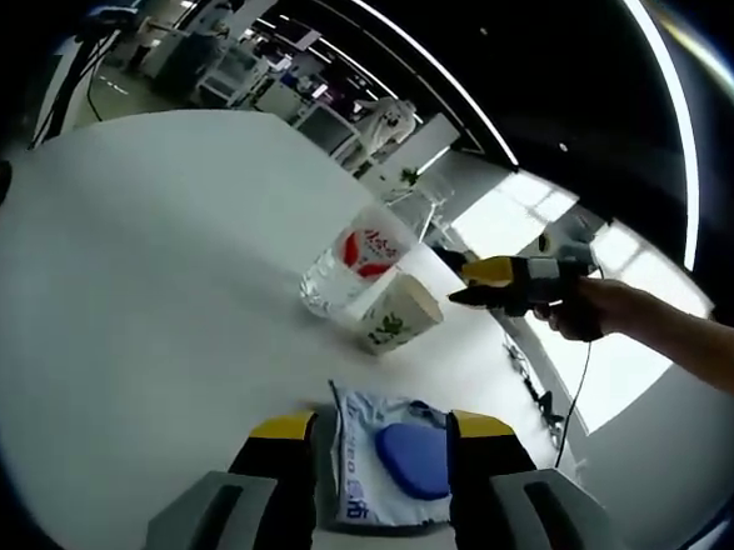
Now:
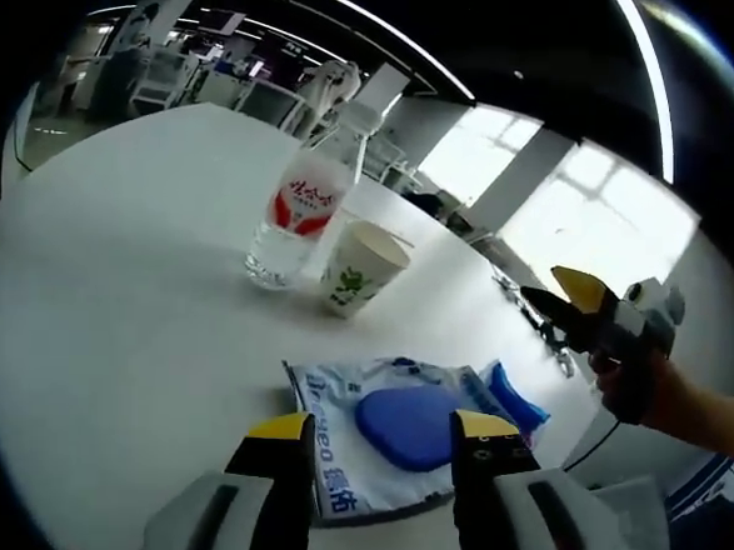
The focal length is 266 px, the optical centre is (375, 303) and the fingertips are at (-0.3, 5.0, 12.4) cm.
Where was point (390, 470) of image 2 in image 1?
[397, 492]
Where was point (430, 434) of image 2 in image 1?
[433, 469]
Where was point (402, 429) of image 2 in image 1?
[410, 460]
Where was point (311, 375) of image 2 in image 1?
[350, 398]
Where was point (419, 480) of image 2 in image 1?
[419, 505]
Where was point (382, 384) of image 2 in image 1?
[399, 419]
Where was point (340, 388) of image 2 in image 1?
[369, 414]
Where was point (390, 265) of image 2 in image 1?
[428, 318]
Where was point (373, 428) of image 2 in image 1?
[388, 454]
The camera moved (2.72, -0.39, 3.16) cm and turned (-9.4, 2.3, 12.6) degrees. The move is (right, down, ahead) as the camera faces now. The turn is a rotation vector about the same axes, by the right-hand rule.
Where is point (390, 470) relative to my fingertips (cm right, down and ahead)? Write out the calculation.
Match in image 1: (397, 492)
Lens distortion: too large to triangulate
Depth ≈ 15.1 cm
Right of the camera ≈ 1.0 cm
Down from the camera ≈ 11.1 cm
From the fingertips = (right, down, depth) - fingertips = (1.0, 11.1, 15.1) - (-0.3, 5.0, 12.4) = (1.3, 6.1, 2.7) cm
Between the fingers? no
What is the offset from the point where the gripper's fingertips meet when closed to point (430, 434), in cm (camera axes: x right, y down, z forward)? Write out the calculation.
Match in image 1: (433, 469)
Lens distortion: too large to triangulate
Depth ≈ 18.4 cm
Right of the camera ≈ 4.3 cm
Down from the camera ≈ 10.1 cm
From the fingertips = (right, down, depth) - fingertips = (4.3, 10.1, 18.4) - (-0.3, 5.0, 12.4) = (4.6, 5.1, 6.0) cm
Between the fingers? no
